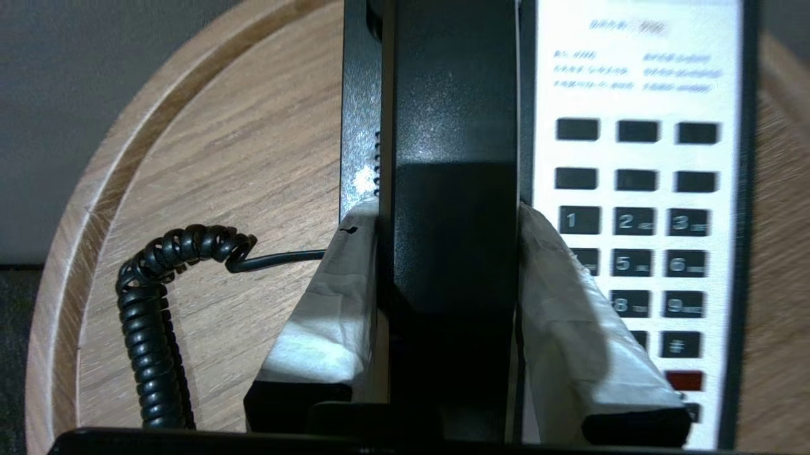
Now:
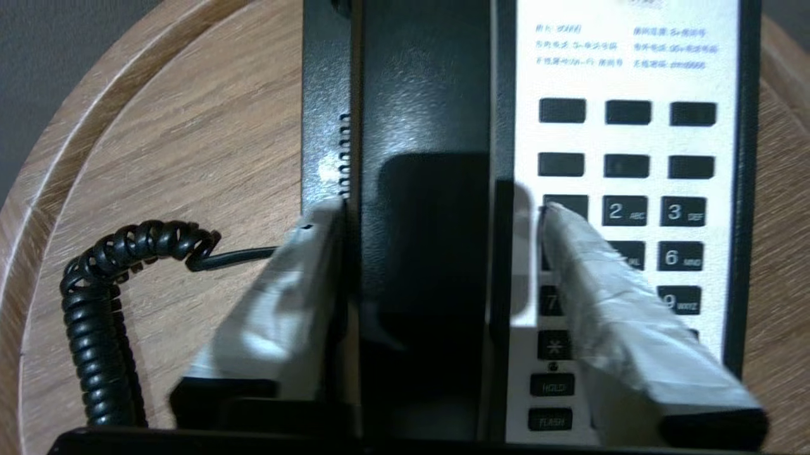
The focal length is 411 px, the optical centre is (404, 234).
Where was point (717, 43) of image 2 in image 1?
[721, 69]
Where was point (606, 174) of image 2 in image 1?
[617, 188]
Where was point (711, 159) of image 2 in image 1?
[714, 174]
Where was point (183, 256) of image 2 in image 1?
[223, 258]
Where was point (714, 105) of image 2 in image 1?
[716, 125]
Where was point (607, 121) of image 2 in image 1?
[619, 139]
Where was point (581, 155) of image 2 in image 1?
[594, 170]
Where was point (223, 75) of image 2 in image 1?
[261, 92]
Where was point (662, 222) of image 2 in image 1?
[668, 232]
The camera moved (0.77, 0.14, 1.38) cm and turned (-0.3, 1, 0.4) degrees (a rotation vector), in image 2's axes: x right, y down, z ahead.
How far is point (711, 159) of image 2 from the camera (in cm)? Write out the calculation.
Match in image 1: (714, 174)
Lens distortion: small
With the camera's turn undone = (714, 174) rotated by (0.3, -1, -0.4) degrees = (703, 170)
Shift in y = 170 − 159 = 11 px
Pixels from centre = 170 − 234 = -64 px
Depth = (focal length × move down − pixels from centre × move ahead) / shift = (411 × 0.14 − (-64) × 1.38) / 11 = (57.54 − (-88.32)) / 11 = 145.86 / 11 = 13.3 cm
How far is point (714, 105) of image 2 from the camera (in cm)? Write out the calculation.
Match in image 1: (716, 125)
Lens distortion: small
With the camera's turn undone = (716, 125) rotated by (0.3, -1, -0.4) degrees = (705, 122)
Shift in y = 122 − 105 = 17 px
Pixels from centre = 122 − 234 = -112 px
Depth = (focal length × move down − pixels from centre × move ahead) / shift = (411 × 0.14 − (-112) × 1.38) / 17 = (57.54 − (-154.56)) / 17 = 212.1 / 17 = 12.5 cm
